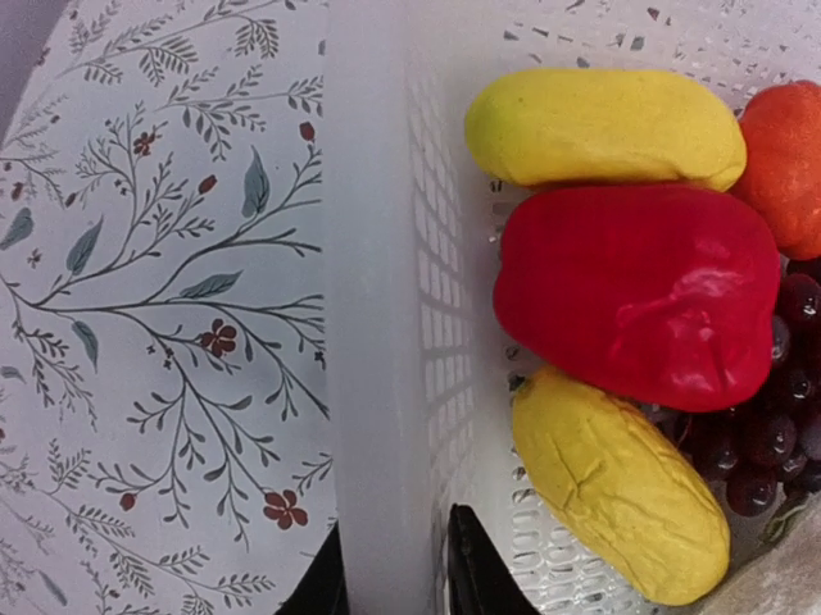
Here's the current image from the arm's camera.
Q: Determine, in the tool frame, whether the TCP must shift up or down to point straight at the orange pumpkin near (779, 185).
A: The gripper should go up.
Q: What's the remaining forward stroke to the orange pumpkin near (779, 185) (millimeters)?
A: 60 millimeters or so.
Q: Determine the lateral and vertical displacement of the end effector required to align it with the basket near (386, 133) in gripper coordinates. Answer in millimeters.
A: It's 4 millimeters left and 83 millimeters up in the gripper's frame.
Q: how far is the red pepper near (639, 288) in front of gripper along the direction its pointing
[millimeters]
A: 32 millimeters in the pointing direction.
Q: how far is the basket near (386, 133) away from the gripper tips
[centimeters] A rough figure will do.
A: 8 centimeters in a straight line.
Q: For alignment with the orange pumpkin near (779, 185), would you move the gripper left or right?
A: Right, I think.
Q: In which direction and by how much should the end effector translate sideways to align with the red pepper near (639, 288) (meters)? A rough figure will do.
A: Around 0.06 meters right.
